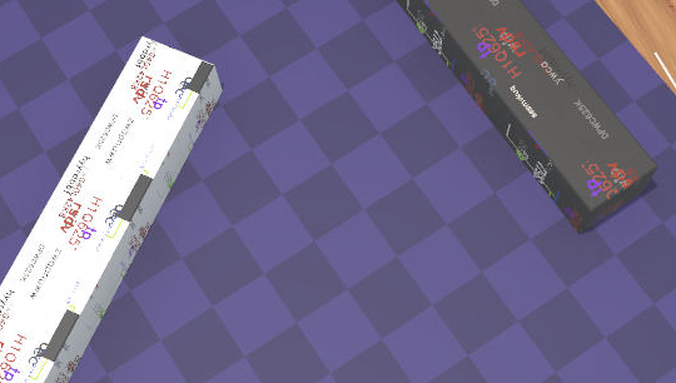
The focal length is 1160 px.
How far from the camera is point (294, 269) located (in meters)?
0.630

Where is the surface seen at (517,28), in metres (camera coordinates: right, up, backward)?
(0.098, 0.089, -0.630)

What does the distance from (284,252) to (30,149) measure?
159 mm

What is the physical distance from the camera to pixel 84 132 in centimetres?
66.2

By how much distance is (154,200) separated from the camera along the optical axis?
629 millimetres

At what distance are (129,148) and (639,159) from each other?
26.9cm

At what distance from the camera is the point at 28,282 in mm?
596

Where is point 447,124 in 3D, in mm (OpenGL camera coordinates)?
(62, 38, -655)

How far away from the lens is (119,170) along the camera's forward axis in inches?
24.19

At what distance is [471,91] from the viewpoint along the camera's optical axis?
2.149 feet

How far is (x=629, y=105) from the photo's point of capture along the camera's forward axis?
0.655 meters

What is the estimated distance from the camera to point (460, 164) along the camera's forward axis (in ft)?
2.123

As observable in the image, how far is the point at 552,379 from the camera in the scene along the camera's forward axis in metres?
0.605

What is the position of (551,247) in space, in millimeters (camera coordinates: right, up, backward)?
(116, -30, -629)
